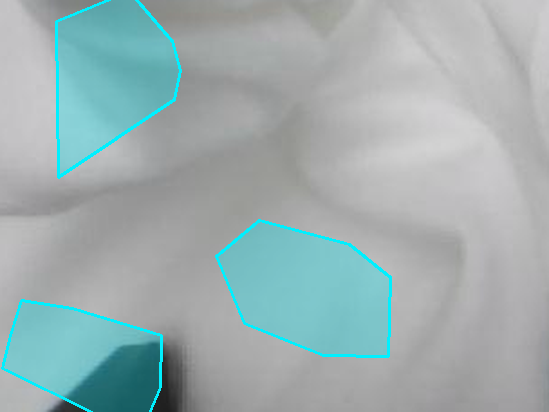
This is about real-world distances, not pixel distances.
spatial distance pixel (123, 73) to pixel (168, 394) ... 44 mm
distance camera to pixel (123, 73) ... 110 mm
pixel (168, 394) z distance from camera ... 123 mm
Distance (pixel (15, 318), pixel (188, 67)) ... 58 mm
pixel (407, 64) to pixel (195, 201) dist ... 39 mm
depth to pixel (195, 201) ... 137 mm
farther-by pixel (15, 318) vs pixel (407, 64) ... 24 mm
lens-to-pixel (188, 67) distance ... 113 mm
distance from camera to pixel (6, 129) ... 114 mm
